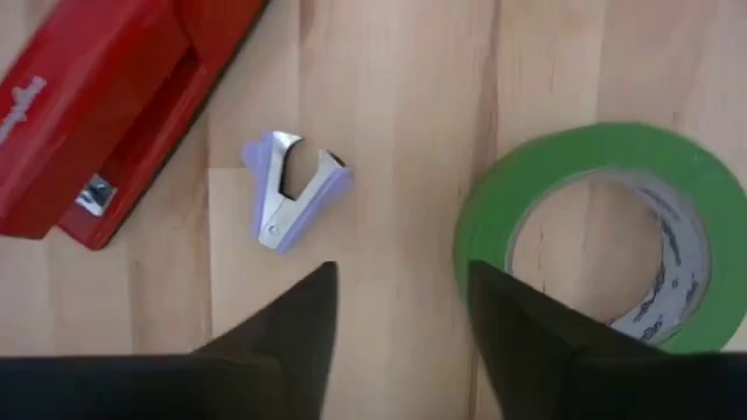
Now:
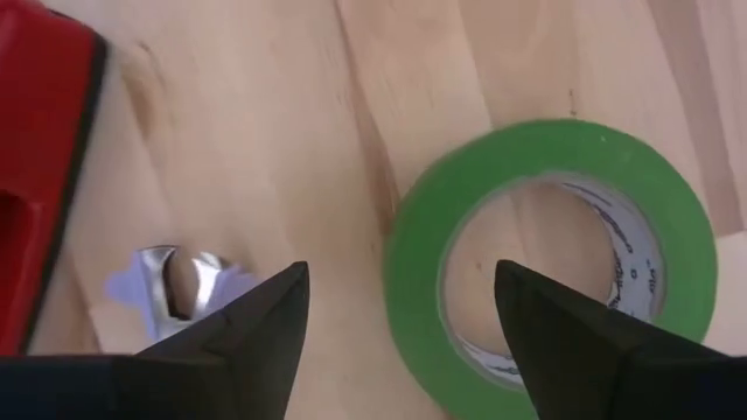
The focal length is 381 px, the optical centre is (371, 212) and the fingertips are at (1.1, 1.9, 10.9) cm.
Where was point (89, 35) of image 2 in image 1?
out of view
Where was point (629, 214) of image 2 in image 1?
[693, 230]
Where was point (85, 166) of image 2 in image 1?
[247, 46]
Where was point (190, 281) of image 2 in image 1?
[309, 168]
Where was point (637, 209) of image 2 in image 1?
[702, 226]
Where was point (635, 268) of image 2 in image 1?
[678, 279]
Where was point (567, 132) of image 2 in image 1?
[666, 140]
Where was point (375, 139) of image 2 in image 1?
[492, 104]
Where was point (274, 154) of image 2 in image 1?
[404, 89]
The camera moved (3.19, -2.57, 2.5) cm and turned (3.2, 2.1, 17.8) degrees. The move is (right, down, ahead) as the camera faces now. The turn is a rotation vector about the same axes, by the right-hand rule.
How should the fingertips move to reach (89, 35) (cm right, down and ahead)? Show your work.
Match in image 1: out of view, so can't triangulate
Depth ≈ 14.1 cm
Right of the camera ≈ -10.6 cm
Down from the camera ≈ -6.7 cm
From the fingertips = (right, down, depth) − fingertips = (-10.6, -6.7, 14.1) − (1.1, 1.9, 10.9) = (-11.7, -8.6, 3.2) cm
If I closed now, would that point be between the fingertips? no
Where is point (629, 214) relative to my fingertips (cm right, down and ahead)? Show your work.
Match in image 1: (693, 230)
Lens distortion: small
With the camera's turn undone = (693, 230) rotated by (-3.2, -2.1, -17.8) degrees = (663, 156)
Parallax in y = 156 − 214 = -58 px
Pixels from centre = 156 − 212 = -56 px
Depth = (focal length × move down − pixels from centre × move ahead) / parallax = (381 × (-2.57) − (-56) × 2.5) / (-58) = (-979.17 − (-140)) / (-58) = -839.17 / (-58) = 14.5 cm
Right of the camera = (x − centre x) × depth / focal length = (629 − 371) × 14.5 / 381 = 9.8 cm
Down from the camera = (y − centre y) × depth / focal length = (214 − 212) × 14.5 / 381 = 0.1 cm
From the fingertips = (right, down, depth) − fingertips = (9.8, 0.1, 14.5) − (1.1, 1.9, 10.9) = (8.7, -1.8, 3.6) cm
If I closed now, would that point be between the fingertips? no
